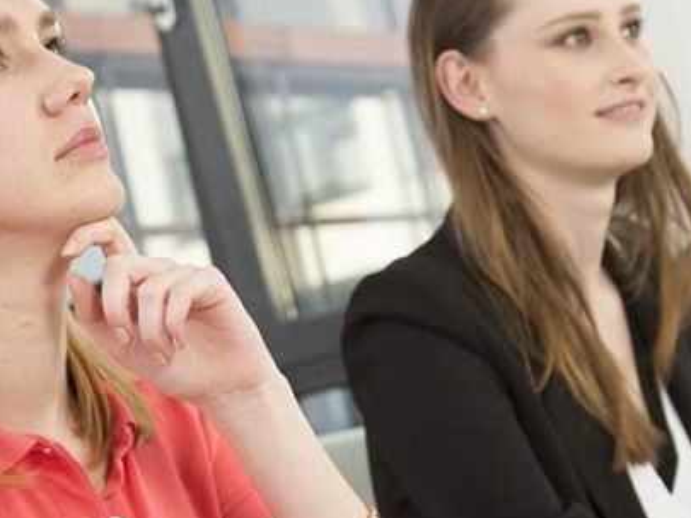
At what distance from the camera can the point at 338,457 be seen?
7.97 ft

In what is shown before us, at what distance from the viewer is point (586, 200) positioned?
257 centimetres

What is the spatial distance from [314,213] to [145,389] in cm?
268

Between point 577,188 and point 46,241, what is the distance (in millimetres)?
1003

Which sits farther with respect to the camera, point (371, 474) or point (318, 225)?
point (318, 225)

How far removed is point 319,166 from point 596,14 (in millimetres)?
1917

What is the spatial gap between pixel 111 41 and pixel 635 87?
7.20ft

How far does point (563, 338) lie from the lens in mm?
2338

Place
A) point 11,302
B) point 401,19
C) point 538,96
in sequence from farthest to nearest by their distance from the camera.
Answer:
point 401,19 → point 538,96 → point 11,302

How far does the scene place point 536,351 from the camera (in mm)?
2309

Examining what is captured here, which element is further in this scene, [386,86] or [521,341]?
[386,86]

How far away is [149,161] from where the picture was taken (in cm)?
462

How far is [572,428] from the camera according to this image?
90.8 inches

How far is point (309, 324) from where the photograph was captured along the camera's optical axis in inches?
176

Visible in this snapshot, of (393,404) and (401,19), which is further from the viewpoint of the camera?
(401,19)

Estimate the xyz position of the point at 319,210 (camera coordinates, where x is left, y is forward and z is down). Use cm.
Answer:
(6, 455, -11)

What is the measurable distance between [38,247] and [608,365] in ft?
2.78

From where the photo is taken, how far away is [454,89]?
105 inches

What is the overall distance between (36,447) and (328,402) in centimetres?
287

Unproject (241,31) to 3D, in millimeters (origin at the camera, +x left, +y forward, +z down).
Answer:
(230, 4541, -503)

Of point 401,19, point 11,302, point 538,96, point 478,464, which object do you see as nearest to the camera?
point 11,302

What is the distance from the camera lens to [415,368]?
7.42 feet

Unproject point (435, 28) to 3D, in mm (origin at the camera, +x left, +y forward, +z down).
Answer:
(-120, 2720, -305)
